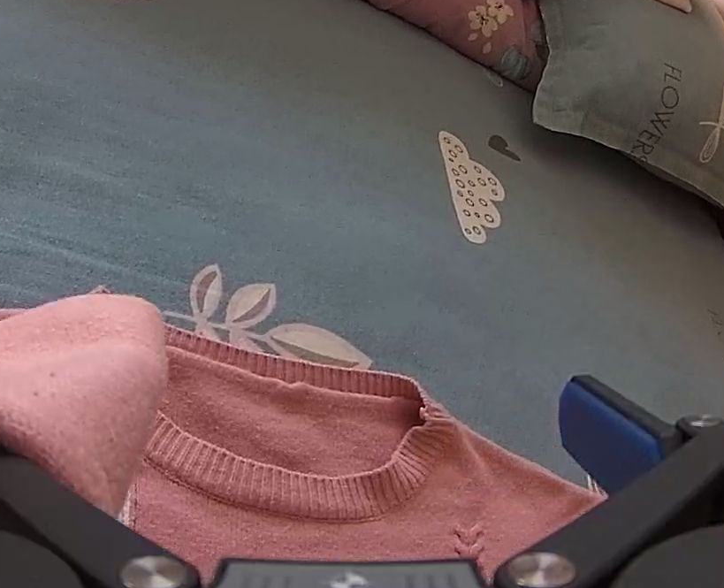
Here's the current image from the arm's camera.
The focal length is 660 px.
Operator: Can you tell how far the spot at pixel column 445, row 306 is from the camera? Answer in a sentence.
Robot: The camera is 463 mm from the spot at pixel column 445, row 306.
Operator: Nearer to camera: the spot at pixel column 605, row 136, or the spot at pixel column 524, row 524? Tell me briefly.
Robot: The spot at pixel column 524, row 524.
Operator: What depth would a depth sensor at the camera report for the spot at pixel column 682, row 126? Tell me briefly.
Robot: 706 mm or so.
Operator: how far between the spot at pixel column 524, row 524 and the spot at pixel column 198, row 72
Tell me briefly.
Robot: Straight line: 392 mm.
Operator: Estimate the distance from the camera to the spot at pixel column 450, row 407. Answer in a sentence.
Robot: I'd estimate 410 mm.
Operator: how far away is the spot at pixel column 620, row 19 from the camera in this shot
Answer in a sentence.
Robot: Its depth is about 699 mm.
